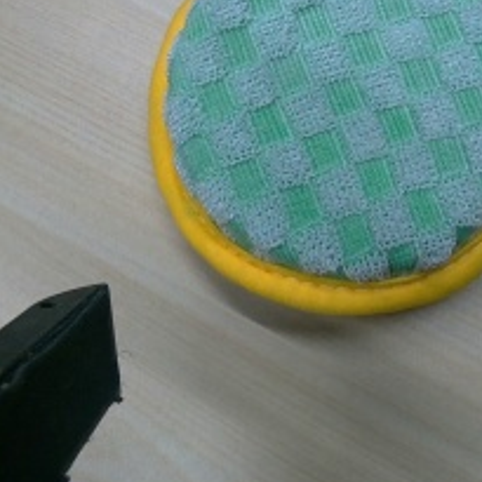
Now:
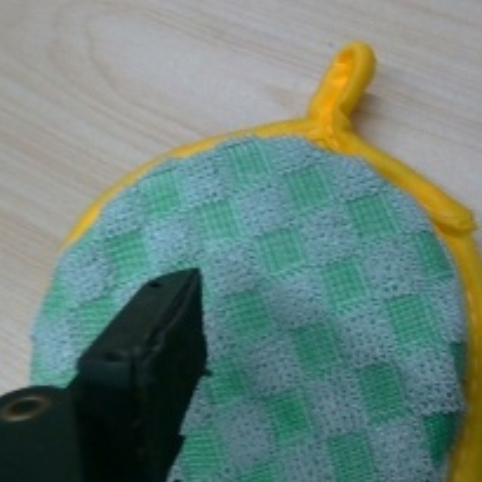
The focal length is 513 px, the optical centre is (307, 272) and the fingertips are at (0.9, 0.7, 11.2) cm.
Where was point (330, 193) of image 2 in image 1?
out of view
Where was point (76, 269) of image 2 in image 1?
[217, 3]
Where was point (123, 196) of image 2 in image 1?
out of view
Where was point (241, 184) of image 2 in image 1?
out of view
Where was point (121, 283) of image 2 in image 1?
[256, 18]
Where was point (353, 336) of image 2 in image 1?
[450, 67]
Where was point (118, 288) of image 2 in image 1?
[254, 22]
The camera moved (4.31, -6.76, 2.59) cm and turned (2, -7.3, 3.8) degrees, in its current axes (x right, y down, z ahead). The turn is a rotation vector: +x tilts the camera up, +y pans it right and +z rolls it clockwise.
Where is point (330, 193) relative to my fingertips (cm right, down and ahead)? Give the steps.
Same point in image 1: out of view, so can't triangulate
Depth by eye: about 11.9 cm
Right of the camera = (x - centre x) * depth / focal length = (330 - 307) * 11.9 / 513 = 0.5 cm
Down from the camera = (y - centre y) * depth / focal length = (193 - 272) * 11.9 / 513 = -1.8 cm
Offset = (right, down, depth) - fingertips = (0.5, -1.8, 11.9) - (0.9, 0.7, 11.2) = (-0.4, -2.5, 0.7) cm
Between the fingers? no
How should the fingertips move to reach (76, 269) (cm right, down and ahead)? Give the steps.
Same point in image 1: (217, 3)
Lens distortion: small
Corrected for the turn = (217, 3) rotated by (-2, 7.3, -3.8) degrees = (268, 34)
Shift in y = 34 - 269 = -235 px
Pixels from centre = 34 - 272 = -238 px
Depth = (focal length * move down - pixels from centre * move ahead) / shift = (513 * (-6.76) - (-238) * 2.59) / (-235) = (-3467.88 - (-616.42)) / (-235) = -2851.46 / (-235) = 12.1 cm
Right of the camera = (x - centre x) * depth / focal length = (76 - 307) * 12.1 / 513 = -5.4 cm
Down from the camera = (y - centre y) * depth / focal length = (269 - 272) * 12.1 / 513 = -0.1 cm
Offset = (right, down, depth) - fingertips = (-5.4, -0.1, 12.1) - (0.9, 0.7, 11.2) = (-6.3, -0.8, 0.9) cm
Between the fingers? no
